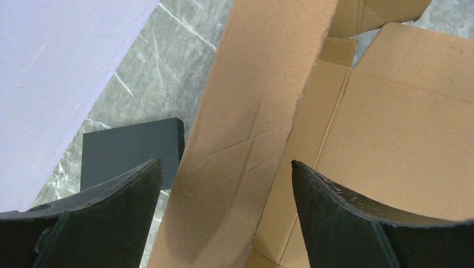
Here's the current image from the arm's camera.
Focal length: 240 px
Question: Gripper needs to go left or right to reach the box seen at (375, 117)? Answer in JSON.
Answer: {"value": "right"}

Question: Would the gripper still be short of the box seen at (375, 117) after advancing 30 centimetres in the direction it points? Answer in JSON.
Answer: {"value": false}

